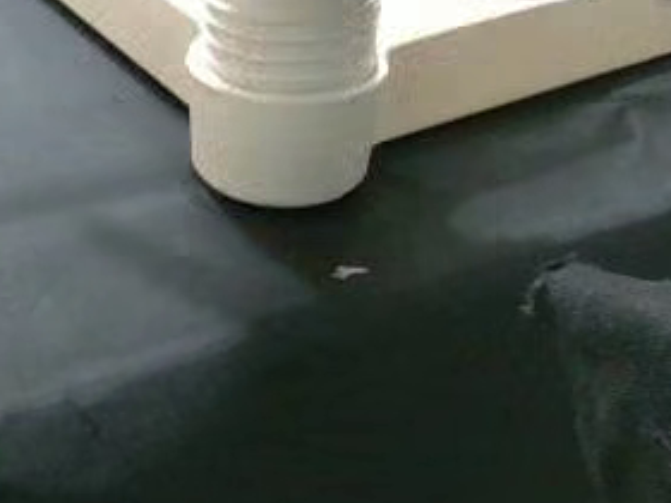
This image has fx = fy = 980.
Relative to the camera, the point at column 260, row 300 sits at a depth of 10.2 inches.
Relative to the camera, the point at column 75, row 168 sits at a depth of 12.1 inches.
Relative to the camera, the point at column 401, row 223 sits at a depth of 11.4 inches.
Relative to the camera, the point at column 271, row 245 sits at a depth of 11.0 inches.
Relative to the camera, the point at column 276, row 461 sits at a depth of 10.0 inches.
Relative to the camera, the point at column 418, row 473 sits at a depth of 11.0 inches.
